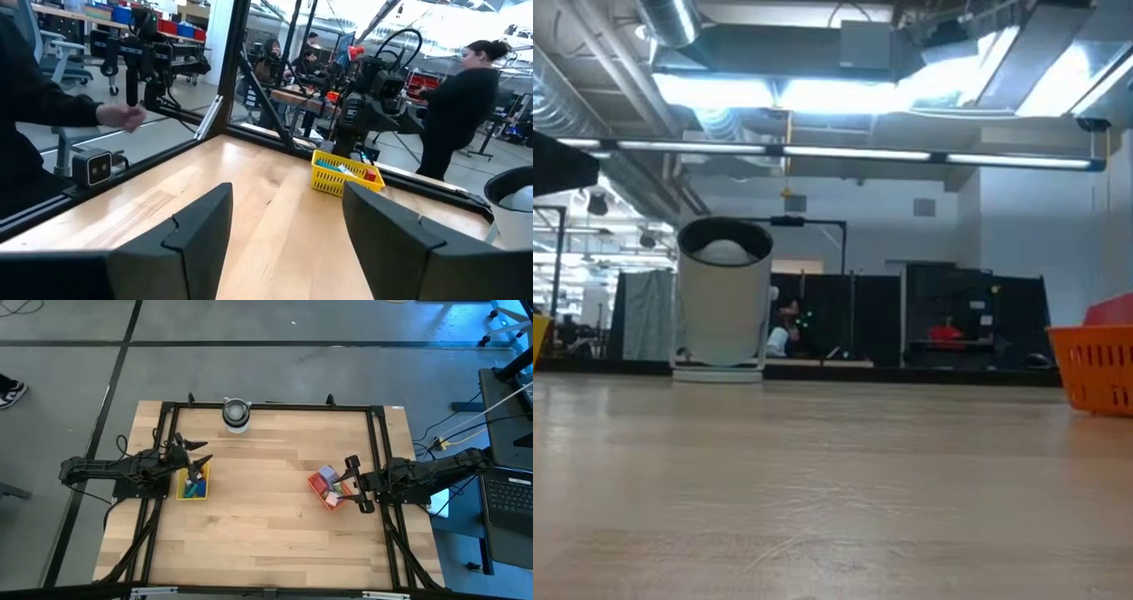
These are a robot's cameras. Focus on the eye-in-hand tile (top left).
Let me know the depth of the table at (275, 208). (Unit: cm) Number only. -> 47.6
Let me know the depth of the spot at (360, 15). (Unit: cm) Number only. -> 373.7
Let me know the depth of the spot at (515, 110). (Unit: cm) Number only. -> 414.5
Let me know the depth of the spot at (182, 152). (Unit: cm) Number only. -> 62.1
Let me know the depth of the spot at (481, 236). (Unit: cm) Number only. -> 55.2
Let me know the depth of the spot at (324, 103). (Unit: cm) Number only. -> 208.0
